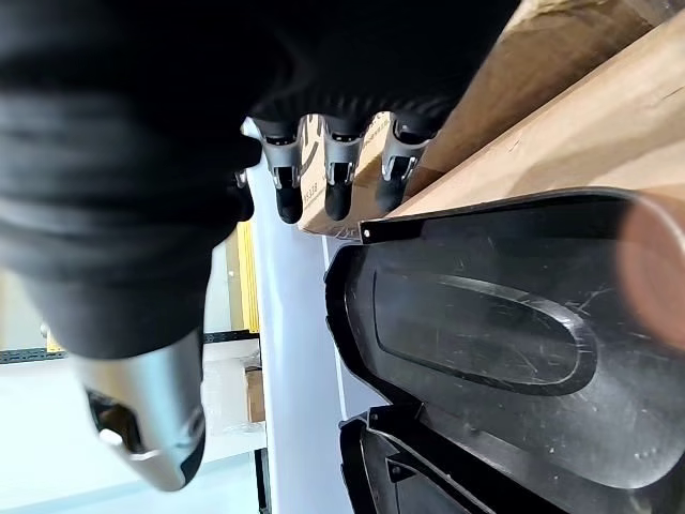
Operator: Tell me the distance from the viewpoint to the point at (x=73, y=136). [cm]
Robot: Approximately 4 cm.
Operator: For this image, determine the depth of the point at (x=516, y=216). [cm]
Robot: Approximately 14 cm.
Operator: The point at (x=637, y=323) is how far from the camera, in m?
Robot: Approximately 0.11 m.
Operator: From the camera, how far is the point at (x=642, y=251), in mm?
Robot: Approximately 105 mm.
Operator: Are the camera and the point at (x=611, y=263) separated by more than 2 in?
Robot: Yep.
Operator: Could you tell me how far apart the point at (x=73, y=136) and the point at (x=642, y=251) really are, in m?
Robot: Approximately 0.14 m.
